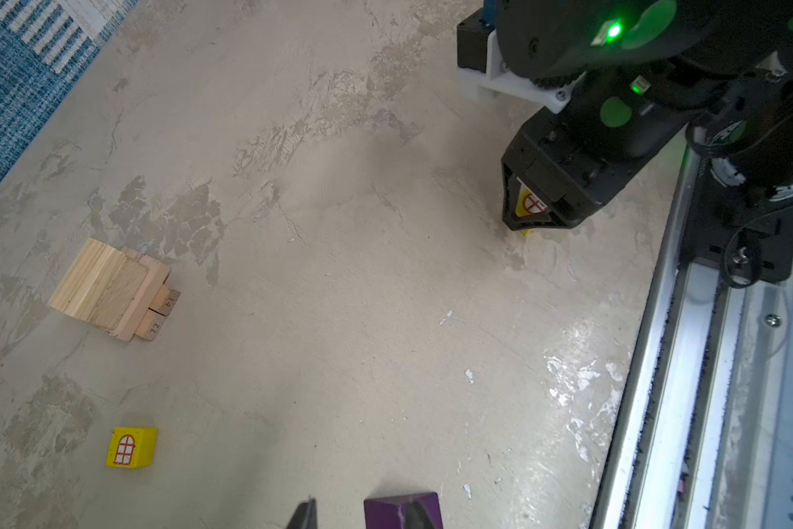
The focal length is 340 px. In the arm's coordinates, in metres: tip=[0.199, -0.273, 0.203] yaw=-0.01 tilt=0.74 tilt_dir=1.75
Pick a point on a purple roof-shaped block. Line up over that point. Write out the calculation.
Purple roof-shaped block: pixel (389, 525)
Spot straight below the gripper: (398, 423)
Offset right in the image ≈ -0.006 m
Offset up in the image ≈ -0.062 m
Image right, in the arm's axes = (cos(yaw), sin(yaw)) = (cos(-0.01), sin(-0.01)) = (1.000, -0.010)
Image up, in the arm's axes = (-sin(yaw), cos(yaw)) = (0.010, 1.000)
Move = offset right × image right + offset up × image up = -0.006 × (1.000, -0.010) + (-0.062) × (0.010, 1.000) = (-0.007, -0.062) m
Target = tip + move = (0.199, -0.273) + (-0.007, -0.062) = (0.192, -0.335) m
Distance to move = √((-0.007)² + (-0.062)²) = 0.062 m
Lined up before the move (within 0.02 m)? 0.062 ≥ 0.02, so no
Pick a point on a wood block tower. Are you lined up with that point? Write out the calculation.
Wood block tower: pixel (116, 289)
Spot straight below the gripper: (398, 423)
Offset right in the image ≈ -0.238 m
Offset up in the image ≈ 0.105 m
Image right, in the arm's axes = (cos(yaw), sin(yaw)) = (cos(-0.01), sin(-0.01)) = (1.000, -0.010)
Image up, in the arm's axes = (-sin(yaw), cos(yaw)) = (0.010, 1.000)
Move = offset right × image right + offset up × image up = -0.238 × (1.000, -0.010) + 0.105 × (0.010, 1.000) = (-0.237, 0.107) m
Target = tip + move = (0.199, -0.273) + (-0.237, 0.107) = (-0.038, -0.166) m
Distance to move = √((-0.237)² + 0.107²) = 0.260 m
Lined up (within 0.02 m)? 0.260 ≥ 0.02, so no
